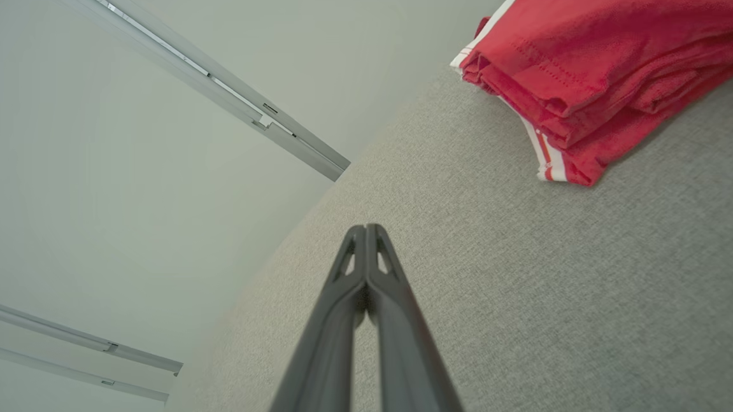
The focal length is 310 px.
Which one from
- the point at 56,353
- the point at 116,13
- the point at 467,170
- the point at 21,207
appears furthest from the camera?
the point at 56,353

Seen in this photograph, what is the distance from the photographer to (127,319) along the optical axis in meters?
1.013

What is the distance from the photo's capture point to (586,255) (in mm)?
167

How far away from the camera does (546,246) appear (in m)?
0.184

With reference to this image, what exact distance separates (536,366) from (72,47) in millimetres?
906

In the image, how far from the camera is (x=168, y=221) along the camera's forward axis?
2.765ft

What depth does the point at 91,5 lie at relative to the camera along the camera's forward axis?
55.8cm

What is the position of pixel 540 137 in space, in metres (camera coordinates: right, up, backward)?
(0.118, 0.046, -0.216)

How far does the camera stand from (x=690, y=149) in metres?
0.154

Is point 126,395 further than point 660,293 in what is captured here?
Yes

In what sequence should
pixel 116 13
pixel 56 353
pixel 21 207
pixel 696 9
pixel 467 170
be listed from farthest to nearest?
pixel 56 353 → pixel 21 207 → pixel 116 13 → pixel 467 170 → pixel 696 9

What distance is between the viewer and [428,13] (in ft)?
2.188

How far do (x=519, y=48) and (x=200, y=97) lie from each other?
0.709m

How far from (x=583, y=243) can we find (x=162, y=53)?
79.1 cm

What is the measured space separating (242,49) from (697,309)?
2.511 feet

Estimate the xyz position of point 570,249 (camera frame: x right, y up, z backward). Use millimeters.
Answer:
(112, -24, -174)

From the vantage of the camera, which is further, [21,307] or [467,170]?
[21,307]

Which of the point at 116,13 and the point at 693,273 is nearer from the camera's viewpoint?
the point at 693,273

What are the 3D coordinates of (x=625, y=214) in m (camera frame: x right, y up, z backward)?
(0.133, -0.005, -0.163)

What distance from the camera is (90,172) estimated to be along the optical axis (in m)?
0.737

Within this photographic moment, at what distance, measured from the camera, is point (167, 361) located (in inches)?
44.82

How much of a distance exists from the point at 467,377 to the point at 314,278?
0.215 metres

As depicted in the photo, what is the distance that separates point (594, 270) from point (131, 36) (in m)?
0.832
